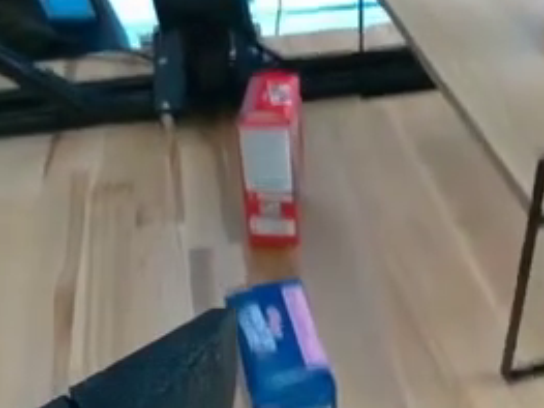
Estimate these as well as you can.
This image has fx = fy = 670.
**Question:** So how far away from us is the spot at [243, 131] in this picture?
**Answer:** Looks like 50.4 cm.

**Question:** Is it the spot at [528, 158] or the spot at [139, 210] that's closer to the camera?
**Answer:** Closer: the spot at [528, 158]

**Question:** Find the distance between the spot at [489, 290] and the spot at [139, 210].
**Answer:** It comes to 31.7 cm.

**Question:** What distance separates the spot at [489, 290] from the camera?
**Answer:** Roughly 51.1 cm.

